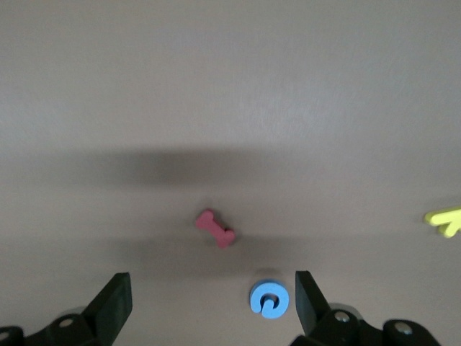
Q: in the frame, does the yellow letter @ (x=446, y=220) sit left or right of the pink bone @ (x=215, y=229)?
A: Right
Q: If we drive the gripper forward 4cm, do the fingertips go past the point where they'd be even with the pink bone @ (x=215, y=229)? Reply YES or NO.
A: NO
